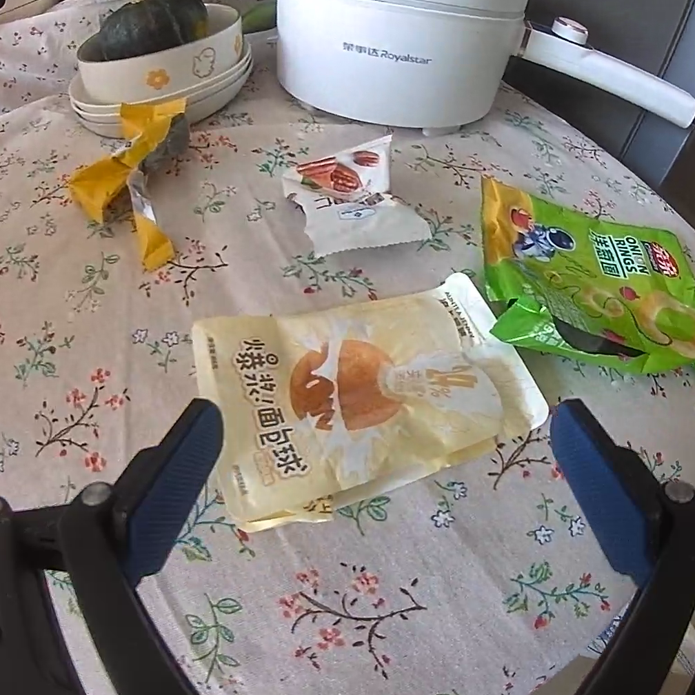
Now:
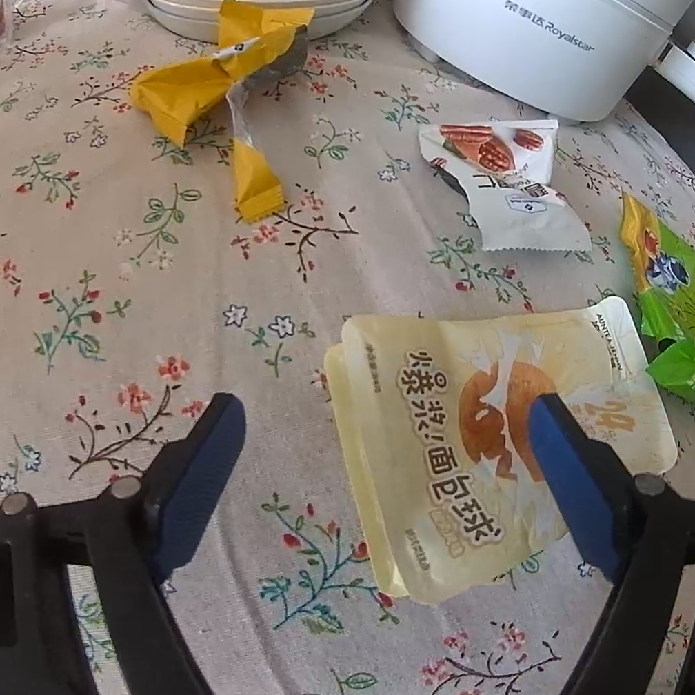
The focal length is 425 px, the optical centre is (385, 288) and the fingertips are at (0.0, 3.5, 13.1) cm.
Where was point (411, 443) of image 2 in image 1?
[242, 405]
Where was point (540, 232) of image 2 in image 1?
[371, 232]
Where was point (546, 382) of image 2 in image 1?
[378, 354]
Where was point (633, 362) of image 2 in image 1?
[485, 328]
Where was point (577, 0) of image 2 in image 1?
[400, 23]
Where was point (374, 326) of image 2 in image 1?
[215, 324]
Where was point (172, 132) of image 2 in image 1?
[95, 215]
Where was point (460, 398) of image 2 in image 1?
[292, 372]
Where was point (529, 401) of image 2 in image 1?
[362, 372]
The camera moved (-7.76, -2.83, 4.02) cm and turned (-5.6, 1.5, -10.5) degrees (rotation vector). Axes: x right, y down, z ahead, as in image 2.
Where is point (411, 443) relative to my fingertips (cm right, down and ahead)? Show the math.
Same point in image 1: (242, 405)
Lens distortion: small
Without the rotation = (242, 405) rotated by (5.6, -1.5, 10.5) degrees = (217, 334)
Disparity in x = 217 - 411 = -194 px
Pixels from centre = 217 - 385 = -168 px
Depth = (focal length * move right - pixels from centre * move ahead) / disparity = (425 * (-7.76) - (-168) * 4.02) / (-194) = (-3298 - (-675.36)) / (-194) = -2622.64 / (-194) = 13.5 cm
Right of the camera: about 0.9 cm
Down from the camera: about 5.2 cm
Offset = (right, down, depth) - fingertips = (0.9, 5.2, 13.5) - (0.0, 3.5, 13.1) = (0.9, 1.7, 0.4) cm
Between the fingers? maybe
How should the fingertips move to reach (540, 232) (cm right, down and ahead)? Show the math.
Same point in image 1: (371, 232)
Lens distortion: small
Without the rotation = (371, 232) rotated by (5.6, -1.5, 10.5) degrees = (374, 187)
Disparity in x = 374 - 540 = -166 px
Pixels from centre = 374 - 385 = -11 px
Depth = (focal length * move right - pixels from centre * move ahead) / disparity = (425 * (-7.76) - (-11) * 4.02) / (-166) = (-3298 - (-44.22)) / (-166) = -3253.78 / (-166) = 19.6 cm
Right of the camera: about 7.6 cm
Down from the camera: about -2.7 cm
Offset = (right, down, depth) - fingertips = (7.6, -2.7, 19.6) - (0.0, 3.5, 13.1) = (7.6, -6.2, 6.5) cm
Between the fingers? no
